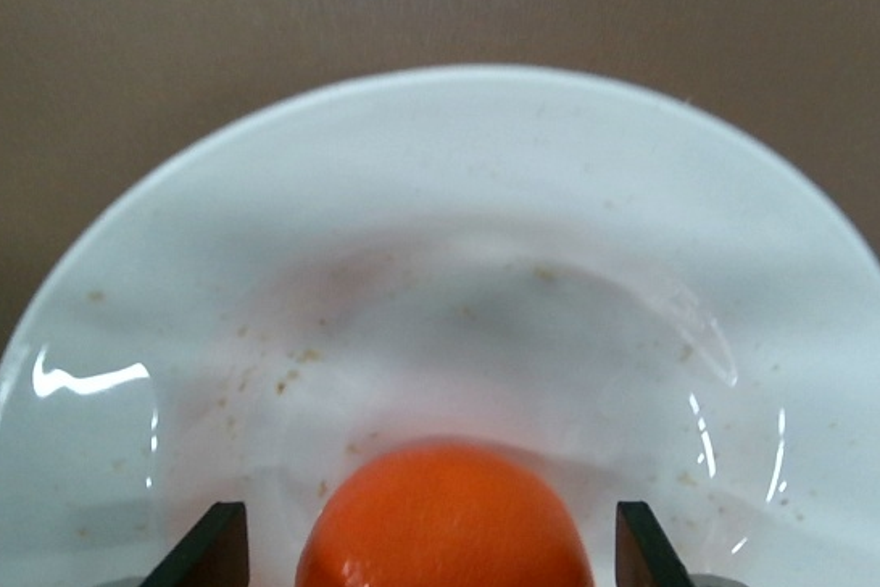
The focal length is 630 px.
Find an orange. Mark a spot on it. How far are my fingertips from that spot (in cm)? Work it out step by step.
Where the fingertips would meet: pixel (433, 515), depth ≈ 16.4 cm
Orange: pixel (444, 550), depth ≈ 13.0 cm
Ahead = object depth - fingertip depth = 13.0 - 16.4 = -3.4 cm
Right of the fingertips ≈ 0.4 cm
Down from the fingertips ≈ -0.5 cm
Total distance = √(ahead² + right² + down²) = √((-3.4)² + 0.4² + (-0.5)²) = 3.5 cm
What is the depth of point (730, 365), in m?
0.163
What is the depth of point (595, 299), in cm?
16.0
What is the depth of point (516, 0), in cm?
14.5
